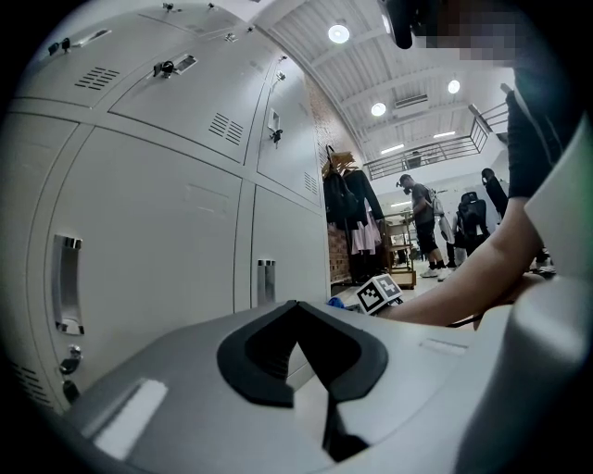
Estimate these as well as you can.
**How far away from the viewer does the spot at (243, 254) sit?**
23.1 cm.

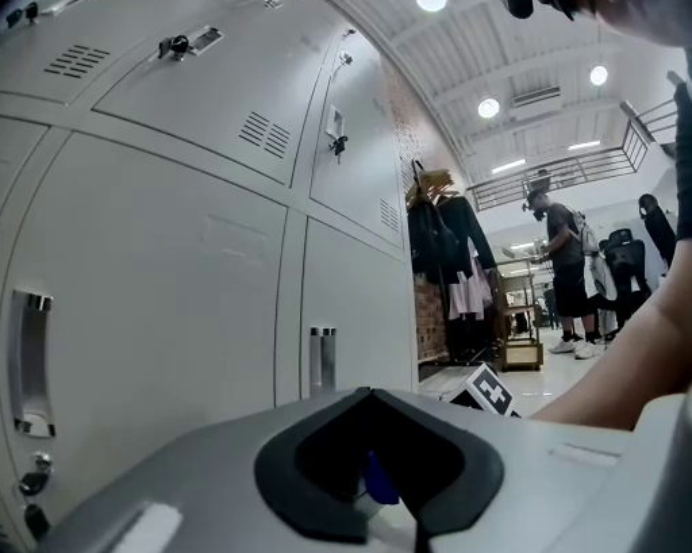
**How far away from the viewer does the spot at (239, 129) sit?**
23.0 cm.

